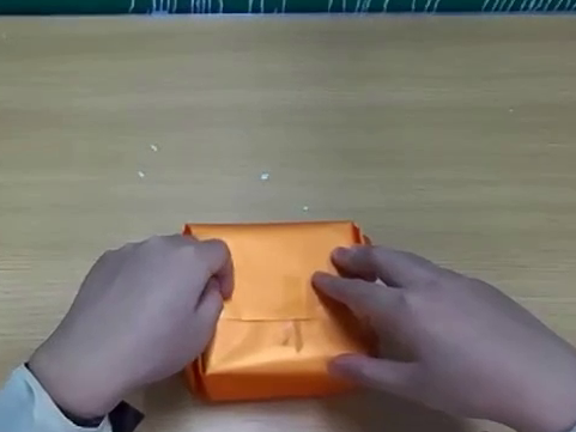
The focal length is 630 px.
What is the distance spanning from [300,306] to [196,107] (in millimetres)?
260

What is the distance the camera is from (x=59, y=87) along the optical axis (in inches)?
24.35

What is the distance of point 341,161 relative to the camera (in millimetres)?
615

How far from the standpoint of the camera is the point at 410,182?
2.015 ft

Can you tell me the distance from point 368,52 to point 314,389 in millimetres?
387

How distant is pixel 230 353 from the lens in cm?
43.5

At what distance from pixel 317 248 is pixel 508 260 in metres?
0.187

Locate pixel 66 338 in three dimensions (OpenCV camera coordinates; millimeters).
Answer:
(-123, 68, 335)

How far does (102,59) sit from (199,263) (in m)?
0.351

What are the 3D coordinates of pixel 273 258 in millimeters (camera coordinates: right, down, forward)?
(-11, 32, 478)

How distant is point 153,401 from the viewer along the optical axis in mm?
473

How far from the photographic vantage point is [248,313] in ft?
1.479

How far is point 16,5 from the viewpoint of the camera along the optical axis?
54.40 inches

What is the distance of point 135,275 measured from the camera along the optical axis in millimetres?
363

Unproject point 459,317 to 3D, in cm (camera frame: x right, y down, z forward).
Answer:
(9.7, 6.0, 38.7)

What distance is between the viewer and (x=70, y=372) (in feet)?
1.054
